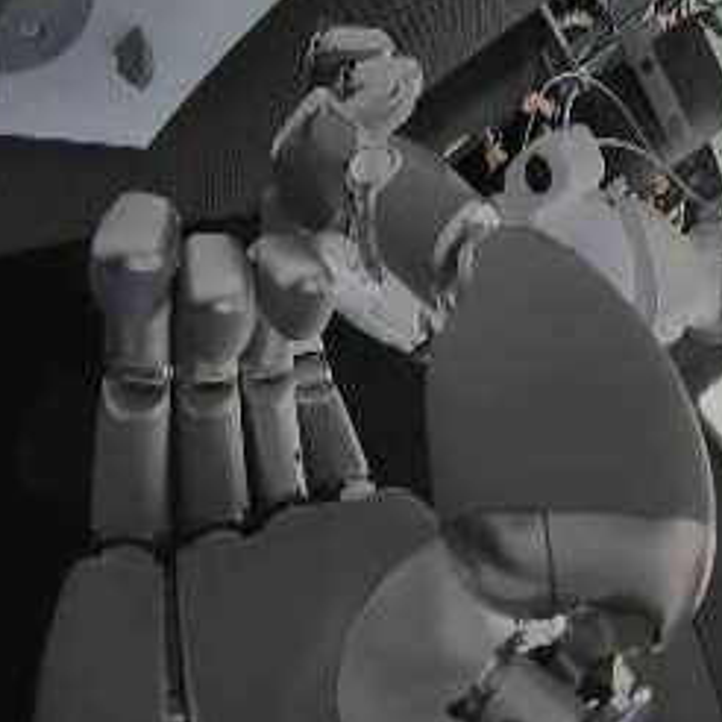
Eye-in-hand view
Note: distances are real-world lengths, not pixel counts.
The vector from the spot at [74, 4] to the spot at [286, 39] has a length of 7.3 inches.
Measured point to point, the spot at [107, 48] and the spot at [165, 4] are 1.5 inches apart.
The depth at the spot at [165, 4] is 6.3 inches.
Weighing the spot at [107, 48] against the spot at [520, 54] for camera distance, the nearer is the spot at [107, 48].
The distance between the camera and the spot at [245, 42] comes out to 9.2 inches.
The depth at the spot at [189, 22] is 7.2 inches.
From where the picture was taken, the spot at [74, 4] is about 4.3 inches away.
The Euclidean distance from the spot at [189, 22] to the spot at [520, 54] measures 50.2 inches.
